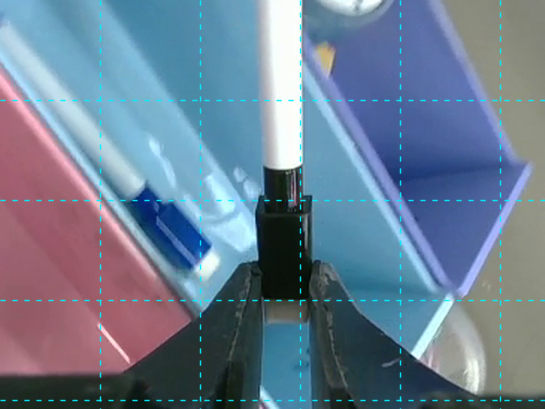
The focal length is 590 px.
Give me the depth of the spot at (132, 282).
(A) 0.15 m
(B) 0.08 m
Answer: A
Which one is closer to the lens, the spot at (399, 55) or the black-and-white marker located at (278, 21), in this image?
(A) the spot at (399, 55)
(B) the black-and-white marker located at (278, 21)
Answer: B
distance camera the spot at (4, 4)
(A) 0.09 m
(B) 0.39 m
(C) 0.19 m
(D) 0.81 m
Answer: C
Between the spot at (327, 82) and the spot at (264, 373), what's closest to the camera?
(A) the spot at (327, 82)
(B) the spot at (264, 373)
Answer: A
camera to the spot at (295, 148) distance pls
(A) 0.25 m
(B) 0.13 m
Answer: B
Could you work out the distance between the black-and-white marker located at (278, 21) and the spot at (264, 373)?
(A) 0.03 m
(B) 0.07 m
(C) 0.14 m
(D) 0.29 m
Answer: C
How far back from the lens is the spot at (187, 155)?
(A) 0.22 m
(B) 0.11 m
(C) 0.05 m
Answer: A
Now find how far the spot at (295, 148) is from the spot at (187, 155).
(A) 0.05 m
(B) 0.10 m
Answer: B
